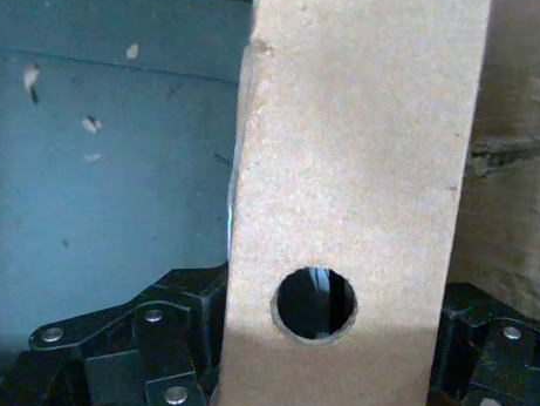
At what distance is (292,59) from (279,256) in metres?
0.04

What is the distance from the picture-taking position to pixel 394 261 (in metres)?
0.12

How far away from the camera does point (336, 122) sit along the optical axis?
0.374ft

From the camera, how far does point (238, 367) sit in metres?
0.12

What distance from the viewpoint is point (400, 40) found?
0.370 feet

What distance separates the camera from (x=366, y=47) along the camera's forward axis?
4.45 inches

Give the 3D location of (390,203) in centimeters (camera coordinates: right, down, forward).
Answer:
(2.7, 0.0, 11.5)

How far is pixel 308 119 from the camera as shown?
4.50 inches

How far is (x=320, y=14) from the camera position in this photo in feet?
0.37

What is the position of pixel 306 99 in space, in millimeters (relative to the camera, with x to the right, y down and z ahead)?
(8, -23, 114)

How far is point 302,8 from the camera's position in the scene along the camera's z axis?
0.11 meters

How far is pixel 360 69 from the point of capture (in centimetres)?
11.3

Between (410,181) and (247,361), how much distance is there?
0.183ft

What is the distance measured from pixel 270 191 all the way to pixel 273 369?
41 mm

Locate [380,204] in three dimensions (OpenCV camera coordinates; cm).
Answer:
(2.5, 0.1, 11.5)

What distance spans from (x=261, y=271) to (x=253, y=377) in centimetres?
2.5

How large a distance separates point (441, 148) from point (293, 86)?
0.04m
